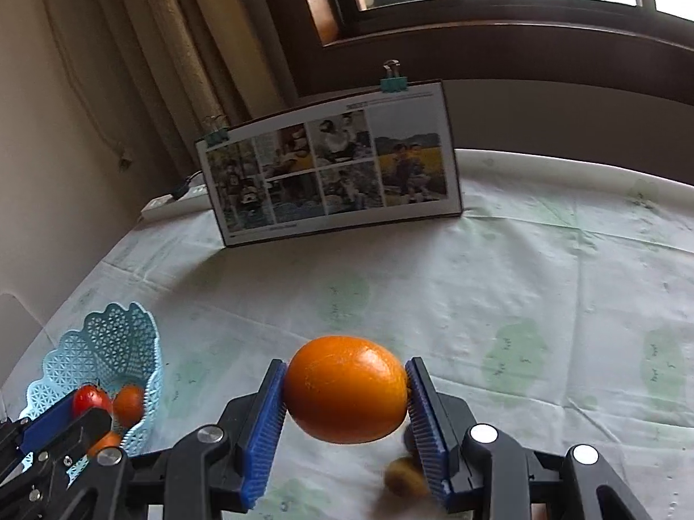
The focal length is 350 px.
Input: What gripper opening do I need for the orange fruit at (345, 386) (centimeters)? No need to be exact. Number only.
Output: 4
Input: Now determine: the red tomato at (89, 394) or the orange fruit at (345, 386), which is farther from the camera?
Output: red tomato
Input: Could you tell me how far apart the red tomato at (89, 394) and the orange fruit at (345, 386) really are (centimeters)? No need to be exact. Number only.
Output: 16
